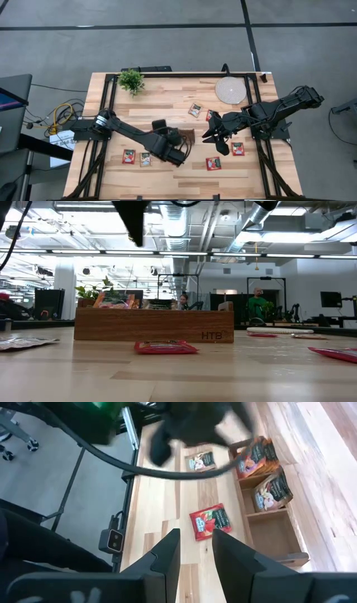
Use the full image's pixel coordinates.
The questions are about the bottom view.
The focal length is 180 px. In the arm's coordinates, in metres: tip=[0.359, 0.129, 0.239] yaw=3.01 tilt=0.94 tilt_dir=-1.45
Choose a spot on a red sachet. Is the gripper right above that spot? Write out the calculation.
Red sachet: pixel (209, 522)
Going straight down, the gripper lands at: (232, 584)
Offset right in the image ≈ -0.030 m
Offset up in the image ≈ 0.120 m
Image right, in the arm's axes = (cos(yaw), sin(yaw)) = (cos(3.01), sin(3.01)) = (-0.991, 0.131)
Image up, in the arm's axes = (-sin(yaw), cos(yaw)) = (-0.131, -0.991)
Move = offset right × image right + offset up × image up = -0.030 × (-0.991, 0.131) + 0.120 × (-0.131, -0.991) = (0.014, -0.123) m
Target = tip + move = (0.359, 0.129) + (0.014, -0.123) = (0.373, 0.006) m
Length of the move = √(0.014² + (-0.123)²) = 0.124 m
Lined up (within 0.02 m)? 0.124 ≥ 0.02, so no
